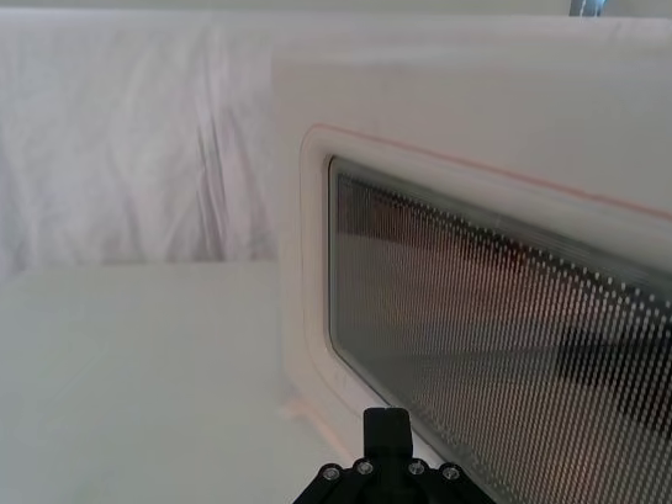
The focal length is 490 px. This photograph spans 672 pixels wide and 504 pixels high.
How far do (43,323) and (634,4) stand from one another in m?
1.05

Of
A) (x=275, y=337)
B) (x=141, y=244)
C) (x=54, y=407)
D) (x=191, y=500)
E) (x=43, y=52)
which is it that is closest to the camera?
(x=191, y=500)

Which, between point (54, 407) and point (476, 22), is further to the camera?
point (476, 22)

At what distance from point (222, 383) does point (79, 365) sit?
0.448 ft

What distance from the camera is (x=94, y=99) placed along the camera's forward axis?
0.62 metres

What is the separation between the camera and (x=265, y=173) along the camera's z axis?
2.199 ft

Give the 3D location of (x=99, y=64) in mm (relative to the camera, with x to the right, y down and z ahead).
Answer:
(-294, -233, 612)

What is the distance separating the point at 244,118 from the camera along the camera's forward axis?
2.112 feet

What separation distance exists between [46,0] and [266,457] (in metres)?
0.80

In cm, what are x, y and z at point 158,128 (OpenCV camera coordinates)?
(-23.0, -16.1, 64.1)

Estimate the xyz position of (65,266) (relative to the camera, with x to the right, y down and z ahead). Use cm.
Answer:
(-34.5, 1.9, 63.6)

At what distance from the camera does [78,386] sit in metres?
0.41

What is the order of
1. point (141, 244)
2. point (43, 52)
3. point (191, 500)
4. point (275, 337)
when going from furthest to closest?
point (141, 244), point (43, 52), point (275, 337), point (191, 500)

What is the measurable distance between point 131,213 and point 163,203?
0.05 metres

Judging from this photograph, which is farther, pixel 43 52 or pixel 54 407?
pixel 43 52

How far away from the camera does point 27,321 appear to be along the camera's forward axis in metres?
0.51

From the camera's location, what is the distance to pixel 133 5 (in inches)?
30.69

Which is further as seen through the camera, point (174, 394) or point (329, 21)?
point (329, 21)

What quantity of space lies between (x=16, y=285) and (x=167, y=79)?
1.007 ft

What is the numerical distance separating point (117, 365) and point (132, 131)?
334 millimetres

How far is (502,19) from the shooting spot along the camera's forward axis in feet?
2.06

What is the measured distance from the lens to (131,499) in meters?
0.31

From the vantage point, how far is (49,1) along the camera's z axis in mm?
773
